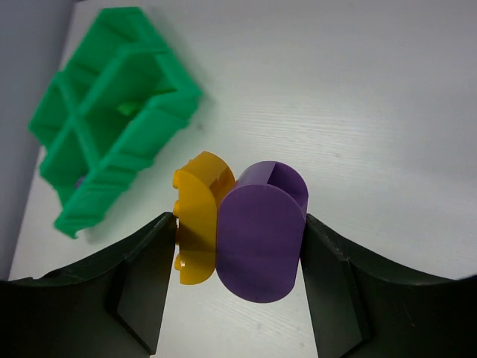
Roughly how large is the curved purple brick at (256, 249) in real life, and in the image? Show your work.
Physical size ≈ 6.8 cm
Edges: (248, 300), (271, 161)
Apparent size = √((271 − 248)² + (300 − 161)²) = 141 px
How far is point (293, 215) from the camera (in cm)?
12.4
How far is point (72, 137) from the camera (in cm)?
48.2
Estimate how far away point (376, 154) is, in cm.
30.0
